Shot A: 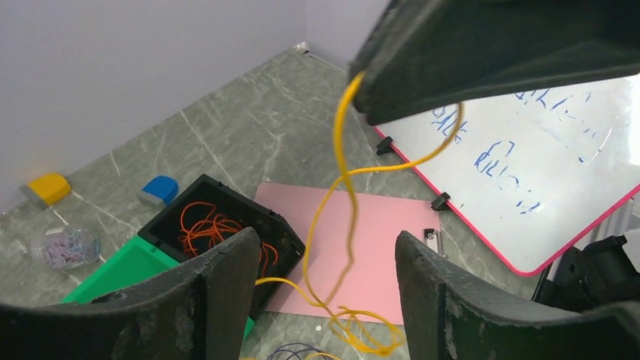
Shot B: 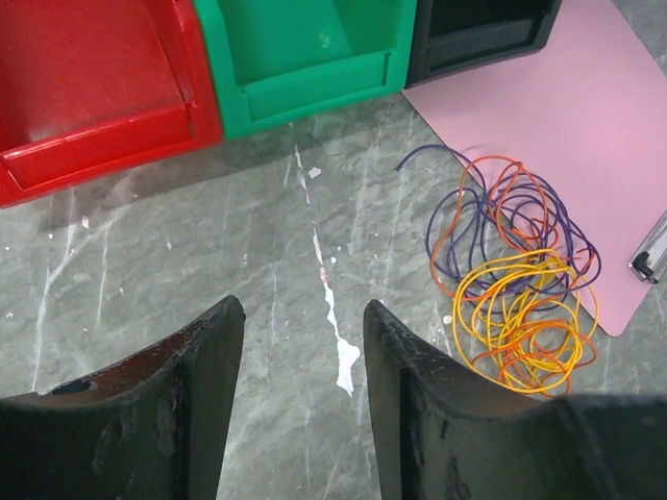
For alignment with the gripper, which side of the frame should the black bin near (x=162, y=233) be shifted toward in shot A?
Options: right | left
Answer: right
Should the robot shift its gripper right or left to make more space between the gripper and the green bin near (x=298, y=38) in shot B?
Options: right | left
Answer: right
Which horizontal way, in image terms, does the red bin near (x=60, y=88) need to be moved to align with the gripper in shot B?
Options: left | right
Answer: right
